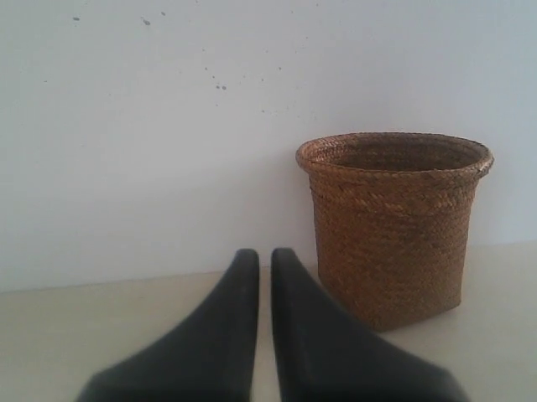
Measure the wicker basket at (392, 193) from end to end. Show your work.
Physical size ≈ 29.1 cm
Edge pixels: (390, 133), (425, 318)
Size in pixels = √((425 − 390)² + (318 − 133)²) = 188 px
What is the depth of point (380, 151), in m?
0.694
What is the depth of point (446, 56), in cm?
66.6
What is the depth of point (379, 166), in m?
0.700
